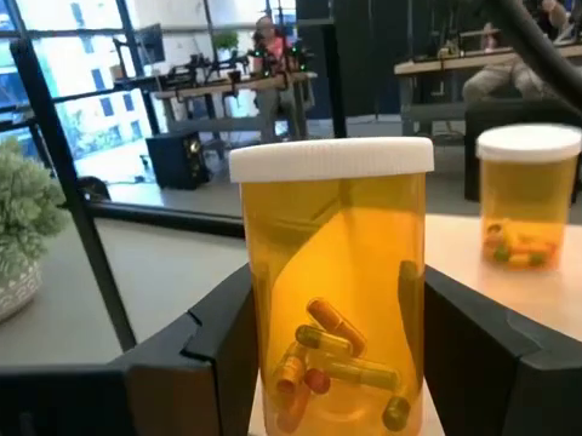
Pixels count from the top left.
the point at x=84, y=145 observed depth: 3.9 m
more distant: the orange pill bottle seen at x=334, y=285 or the point at x=269, y=92: the point at x=269, y=92
the point at x=444, y=122 depth from viewpoint: 2.7 m
nearest pick (the point at x=491, y=62, the point at x=469, y=382): the point at x=469, y=382
depth to the point at x=500, y=162: 0.2 m
